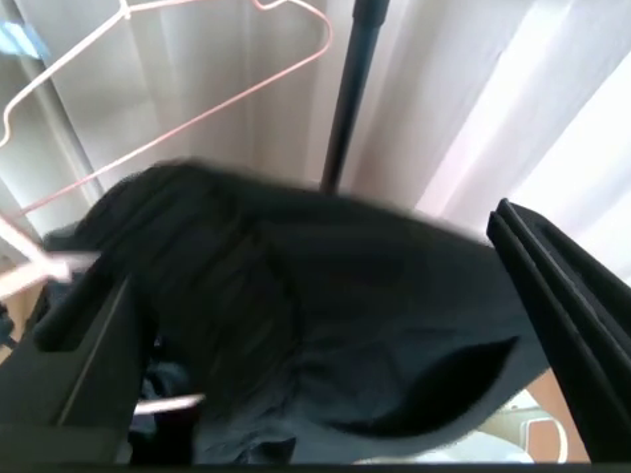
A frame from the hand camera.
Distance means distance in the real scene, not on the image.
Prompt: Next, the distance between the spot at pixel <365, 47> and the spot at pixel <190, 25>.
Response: 35.0 centimetres

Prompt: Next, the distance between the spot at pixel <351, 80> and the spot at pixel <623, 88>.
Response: 45.8 centimetres

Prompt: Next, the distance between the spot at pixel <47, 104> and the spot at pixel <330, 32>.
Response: 48.3 centimetres

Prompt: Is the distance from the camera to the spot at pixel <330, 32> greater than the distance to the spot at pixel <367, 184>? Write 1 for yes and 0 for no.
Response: 0

